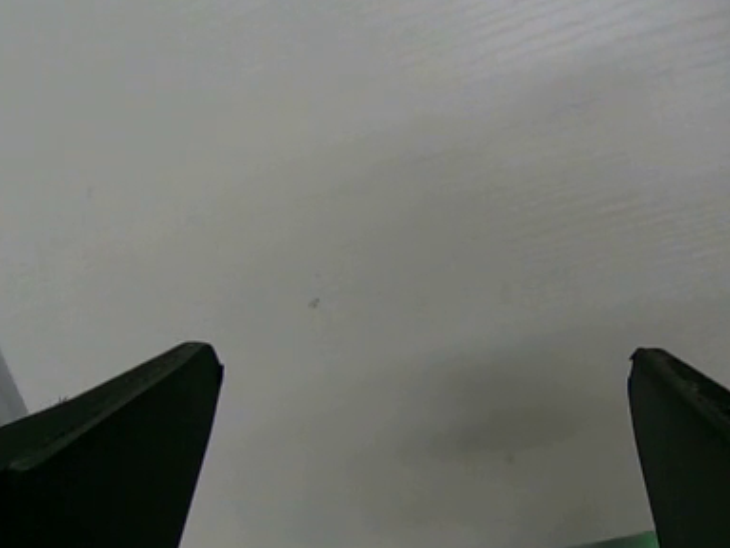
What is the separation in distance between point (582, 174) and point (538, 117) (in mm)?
27

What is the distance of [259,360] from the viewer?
1.081ft

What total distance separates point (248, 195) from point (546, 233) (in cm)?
12.2

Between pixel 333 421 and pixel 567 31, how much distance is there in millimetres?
185

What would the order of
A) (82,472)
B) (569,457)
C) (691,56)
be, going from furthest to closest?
(569,457) > (691,56) > (82,472)

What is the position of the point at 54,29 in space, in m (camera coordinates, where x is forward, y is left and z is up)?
(0.320, 0.127, 0.100)

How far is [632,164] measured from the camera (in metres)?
0.27

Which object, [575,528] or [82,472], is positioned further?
[575,528]

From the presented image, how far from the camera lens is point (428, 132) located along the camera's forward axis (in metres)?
0.29

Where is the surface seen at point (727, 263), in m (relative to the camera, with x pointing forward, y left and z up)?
(0.267, -0.136, 0.004)

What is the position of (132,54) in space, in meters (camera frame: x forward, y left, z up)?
(0.313, 0.094, 0.089)

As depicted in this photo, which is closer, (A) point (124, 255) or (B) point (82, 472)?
(B) point (82, 472)

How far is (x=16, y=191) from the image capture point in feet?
1.12

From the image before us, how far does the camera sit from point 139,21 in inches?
12.17

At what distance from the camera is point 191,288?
1.083 ft

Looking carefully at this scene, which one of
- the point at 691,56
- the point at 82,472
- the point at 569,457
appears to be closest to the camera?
the point at 82,472

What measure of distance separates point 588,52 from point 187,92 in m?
0.16

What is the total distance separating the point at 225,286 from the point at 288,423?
0.07 m

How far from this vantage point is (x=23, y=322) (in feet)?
1.17

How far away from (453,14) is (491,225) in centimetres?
8.0

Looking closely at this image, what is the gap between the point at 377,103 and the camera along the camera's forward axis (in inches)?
11.42

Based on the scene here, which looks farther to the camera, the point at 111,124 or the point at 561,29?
the point at 111,124

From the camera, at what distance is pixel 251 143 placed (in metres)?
0.31
